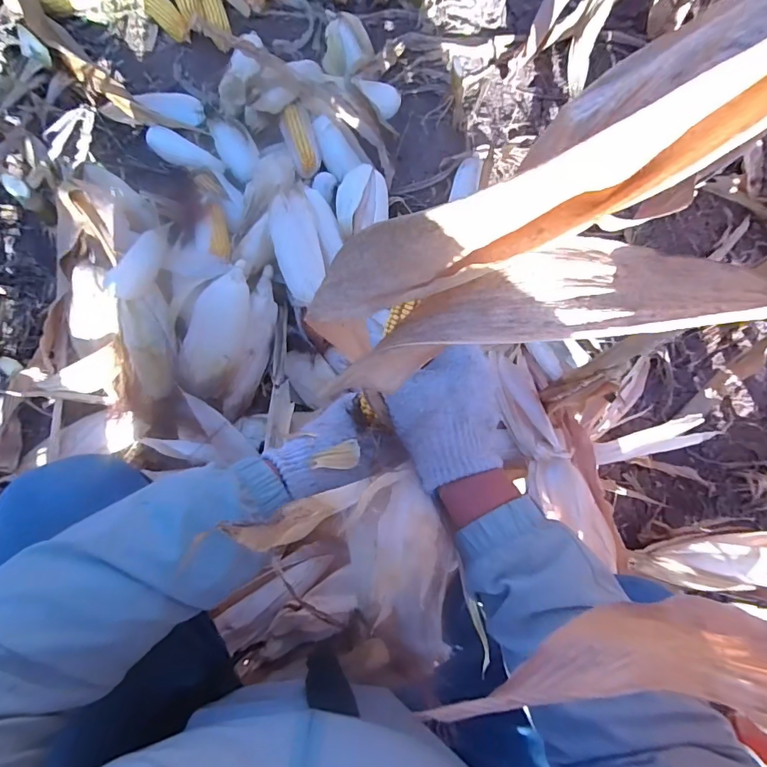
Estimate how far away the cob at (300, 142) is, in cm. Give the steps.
Edge pixels: (288, 105), (312, 177)
Actual span ≈ 15.4 cm
Span in the image = √((312 - 288)² + (177 - 105)²) = 76 px
Focal length ≈ 450 px
Distance from the camera = focal length · actual span / span in the image = 450 · 15.4 / 76 = 91.2 cm
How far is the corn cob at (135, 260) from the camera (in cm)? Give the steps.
Edge pixels: (168, 225), (110, 292)
Actual span ≈ 14.7 cm
Span in the image = √((168 - 110)² + (292 - 225)²) = 89 px
Distance from the camera = focal length · actual span / span in the image = 450 · 14.7 / 89 = 74.3 cm
